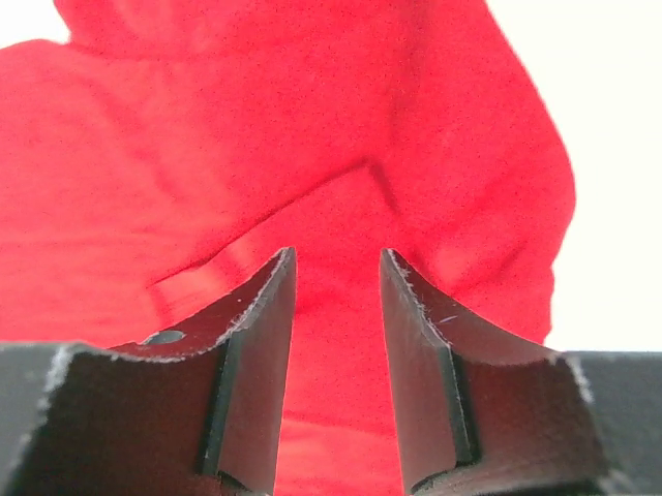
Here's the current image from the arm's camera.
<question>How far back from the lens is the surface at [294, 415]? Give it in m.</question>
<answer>0.273</answer>
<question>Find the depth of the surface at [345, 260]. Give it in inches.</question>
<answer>8.8</answer>
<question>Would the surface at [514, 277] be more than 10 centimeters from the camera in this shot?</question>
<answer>yep</answer>
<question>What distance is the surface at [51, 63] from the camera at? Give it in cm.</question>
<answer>23.5</answer>
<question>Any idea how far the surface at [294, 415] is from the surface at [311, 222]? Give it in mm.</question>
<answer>144</answer>
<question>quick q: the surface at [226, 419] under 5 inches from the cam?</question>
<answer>yep</answer>
